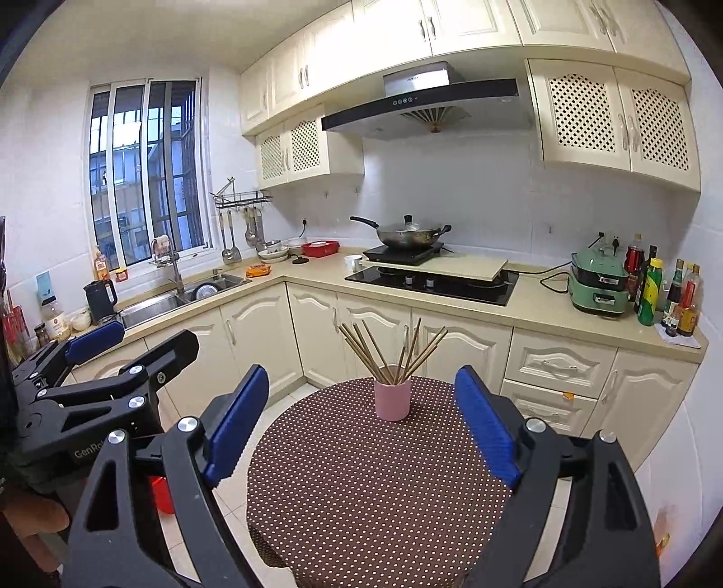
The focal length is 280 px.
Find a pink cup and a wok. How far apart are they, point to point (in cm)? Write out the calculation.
Pink cup: pixel (392, 400), depth ≈ 54.7 cm
Wok: pixel (405, 235), depth ≈ 119.8 cm
Offset across the image ≈ 49.7 cm
Depth offset = 119.8 - 54.7 = 65.1 cm
Distance = sqrt(offset across the image^2 + depth offset^2) = sqrt(49.7^2 + 65.1^2) = 81.9 cm
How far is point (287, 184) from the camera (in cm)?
173.1
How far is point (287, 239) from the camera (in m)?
2.097
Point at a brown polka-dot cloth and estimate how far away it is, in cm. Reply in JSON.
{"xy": [357, 499], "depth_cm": 38.3}
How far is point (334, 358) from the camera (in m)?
1.470
